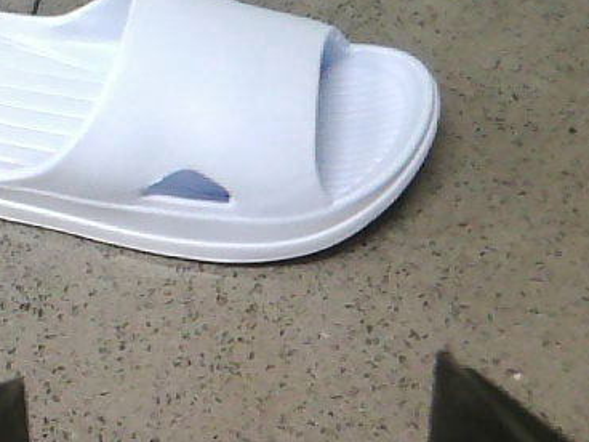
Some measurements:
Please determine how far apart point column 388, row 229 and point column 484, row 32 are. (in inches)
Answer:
4.9in.
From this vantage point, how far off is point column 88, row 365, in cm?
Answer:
26.0cm.
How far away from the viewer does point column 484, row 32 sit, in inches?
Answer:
14.8in.
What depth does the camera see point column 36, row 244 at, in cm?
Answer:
28.5cm.
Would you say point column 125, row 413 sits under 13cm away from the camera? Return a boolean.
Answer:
False
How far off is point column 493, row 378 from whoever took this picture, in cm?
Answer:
27.5cm.
